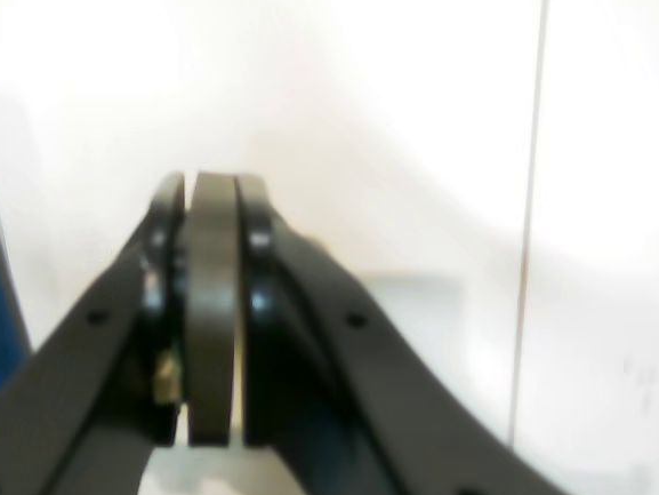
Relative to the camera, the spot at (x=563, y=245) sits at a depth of 20 centimetres.
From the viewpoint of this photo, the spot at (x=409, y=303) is 21 centimetres away.
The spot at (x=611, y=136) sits 20 centimetres from the camera.
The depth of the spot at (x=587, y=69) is 20 centimetres.
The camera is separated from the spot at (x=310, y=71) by 20 centimetres.
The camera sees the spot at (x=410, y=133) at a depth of 20 centimetres.
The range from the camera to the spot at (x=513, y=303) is 21 centimetres.
